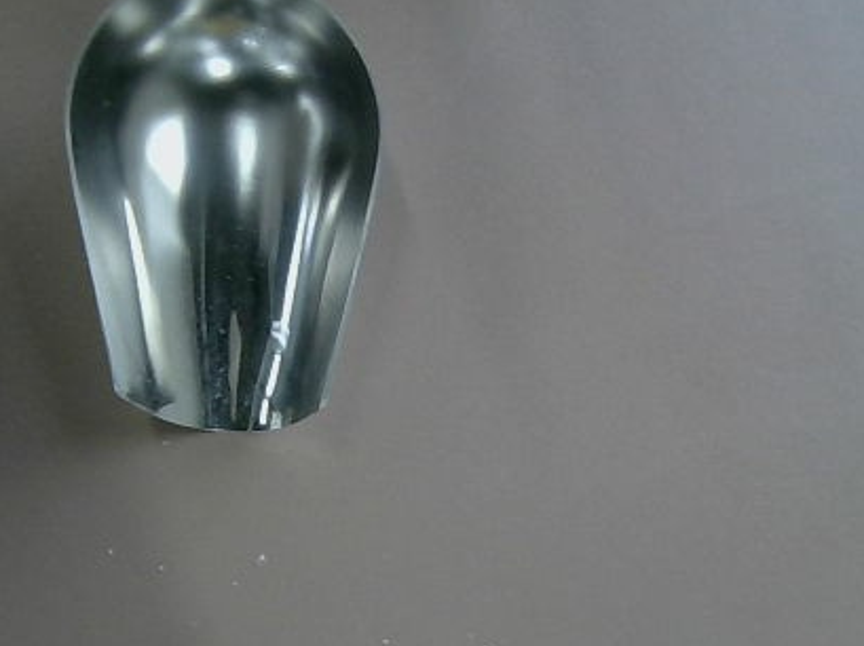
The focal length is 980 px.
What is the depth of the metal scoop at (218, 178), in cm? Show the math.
Real size ≈ 9.4 cm
Opposite edges: (74, 178), (372, 178)
Size in the image = 372 - 74 = 298 px
Depth = focal length × real size / size in the image = 980 × 9.4 / 298 = 30.9 cm
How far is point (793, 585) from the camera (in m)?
0.370
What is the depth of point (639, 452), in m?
0.362
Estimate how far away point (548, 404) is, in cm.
35.8
